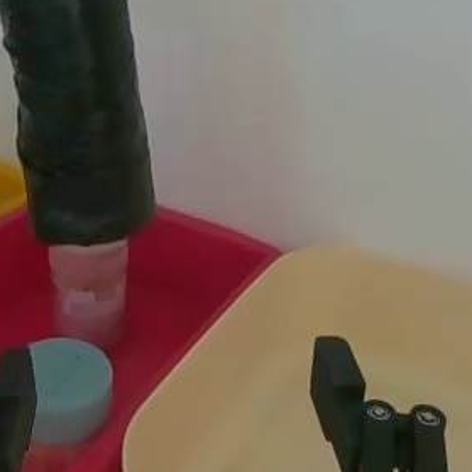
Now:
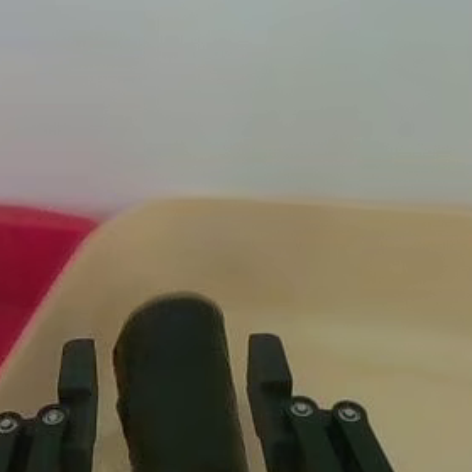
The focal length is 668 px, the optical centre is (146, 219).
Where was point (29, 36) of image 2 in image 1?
[276, 95]
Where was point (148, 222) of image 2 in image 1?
[322, 261]
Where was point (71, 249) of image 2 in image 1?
[260, 268]
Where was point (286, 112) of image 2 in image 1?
[464, 203]
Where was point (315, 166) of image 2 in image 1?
out of view
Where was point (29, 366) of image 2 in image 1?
[226, 332]
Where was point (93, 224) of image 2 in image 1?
[278, 252]
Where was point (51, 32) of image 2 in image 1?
[295, 97]
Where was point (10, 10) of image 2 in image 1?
[270, 74]
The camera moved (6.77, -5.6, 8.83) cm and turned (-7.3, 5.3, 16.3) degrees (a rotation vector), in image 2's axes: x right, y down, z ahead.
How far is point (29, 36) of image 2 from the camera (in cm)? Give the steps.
Same point in image 1: (276, 95)
Lens distortion: small
Without the rotation = (276, 95) rotated by (7.3, -5.3, -16.3) degrees = (164, -17)
Disparity in x = 164 - 29 = 135 px
Pixels from centre = 164 - 146 = 18 px
Depth = (focal length · move right - pixels from centre · move ahead) / disparity = (668 · 6.77 - 18 · 8.83) / 135 = (4522.36 - 158.94) / 135 = 4363.42 / 135 = 32.3 cm
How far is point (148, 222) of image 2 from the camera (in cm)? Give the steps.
Same point in image 1: (322, 261)
Lens distortion: small
Without the rotation = (322, 261) rotated by (7.3, -5.3, -16.3) degrees = (251, 135)
Disparity in x = 251 - 148 = 103 px
Pixels from centre = 251 - 146 = 105 px
Depth = (focal length · move right - pixels from centre · move ahead) / disparity = (668 · 6.77 - 105 · 8.83) / 103 = (4522.36 - 927.15) / 103 = 3595.21 / 103 = 34.9 cm
